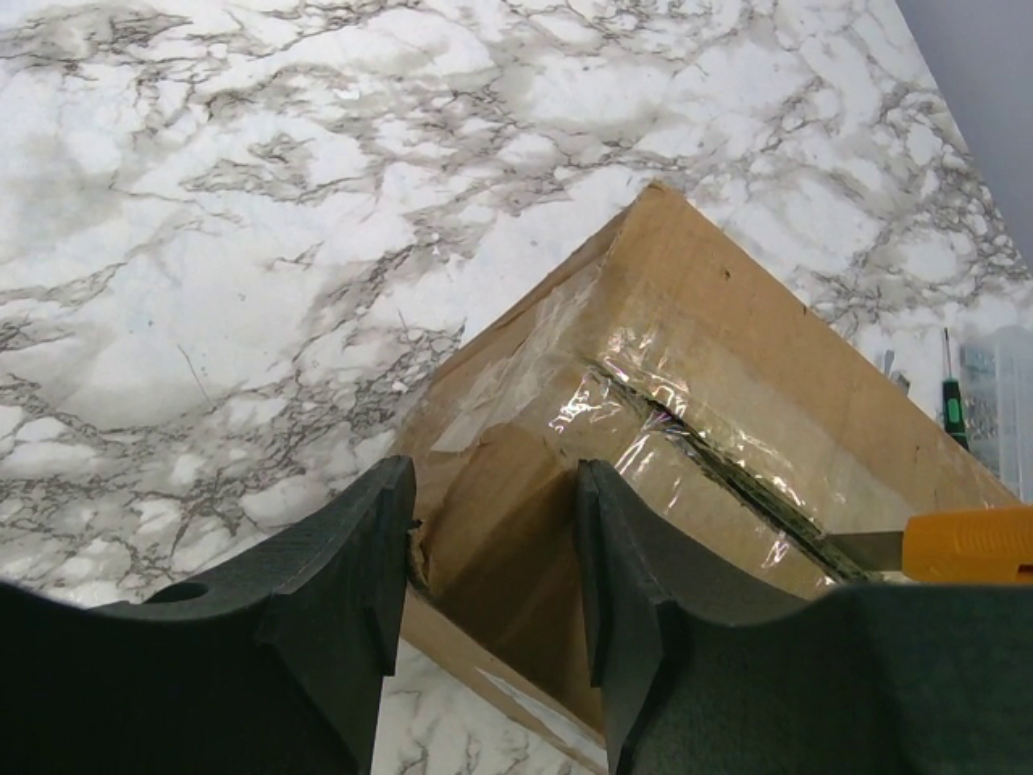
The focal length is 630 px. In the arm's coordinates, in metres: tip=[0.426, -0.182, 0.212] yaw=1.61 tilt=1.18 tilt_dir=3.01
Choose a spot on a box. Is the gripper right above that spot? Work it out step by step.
Box: pixel (662, 359)
Going straight down, the gripper lands at: (493, 475)
Offset right in the image: about 0.041 m
Offset up in the image: about 0.030 m
Image right, in the arm's axes = (cos(yaw), sin(yaw)) = (cos(1.61), sin(1.61)) = (-0.039, 0.999)
Image up, in the arm's axes = (-sin(yaw), cos(yaw)) = (-0.999, -0.039)
Move = offset right * image right + offset up * image up = 0.041 * (-0.039, 0.999) + 0.030 * (-0.999, -0.039) = (-0.032, 0.040) m
Target = tip + move = (0.426, -0.182) + (-0.032, 0.040) = (0.394, -0.142) m
Distance to move = sqrt((-0.032)^2 + 0.040^2) = 0.051 m
Lined up (within 0.02 m)? 0.051 >= 0.02, so no
